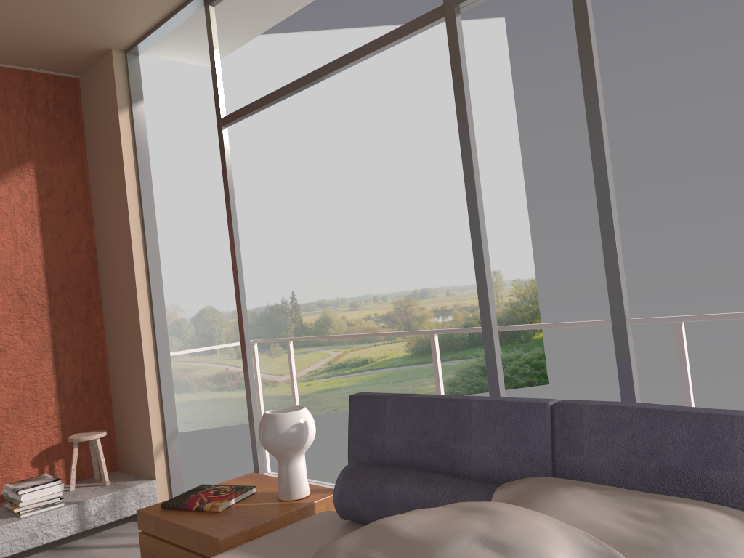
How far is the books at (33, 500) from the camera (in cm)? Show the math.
Opposite edges: (4, 498), (62, 496)
Real size ≈ 35.4 cm
Apparent size = √((62 − 4)² + (498 − 496)²) = 58 px
Focal length ≈ 640 px
Distance = focal length × real size / apparent size = 640 × 35.4 / 58 = 390.6 cm
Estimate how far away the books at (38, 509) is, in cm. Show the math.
Opposite edges: (4, 506), (65, 504)
Real size ≈ 36.6 cm
Apparent size = √((65 − 4)² + (506 − 504)²) = 61 px
Distance = focal length × real size / apparent size = 640 × 36.6 / 61 = 384.0 cm
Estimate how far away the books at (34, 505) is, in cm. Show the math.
Opposite edges: (4, 506), (63, 500)
Real size ≈ 35.5 cm
Apparent size = √((63 − 4)² + (506 − 500)²) = 59 px
Distance = focal length × real size / apparent size = 640 × 35.5 / 59 = 385.1 cm
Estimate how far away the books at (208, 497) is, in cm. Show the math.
Opposite edges: (161, 507), (255, 487)
Real size ≈ 38.9 cm
Apparent size = √((255 − 161)² + (507 − 487)²) = 96 px
Distance = focal length × real size / apparent size = 640 × 38.9 / 96 = 259.3 cm
